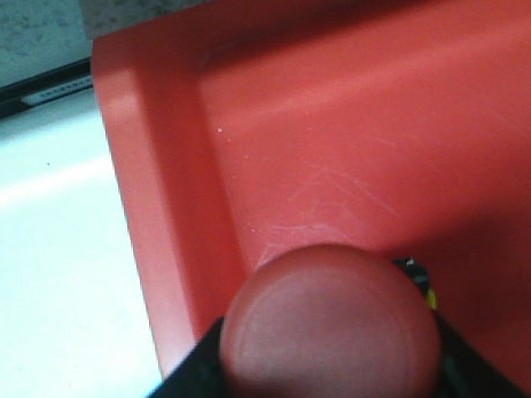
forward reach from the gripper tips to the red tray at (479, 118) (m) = 0.067
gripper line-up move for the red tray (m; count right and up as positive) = 0.046, 0.036
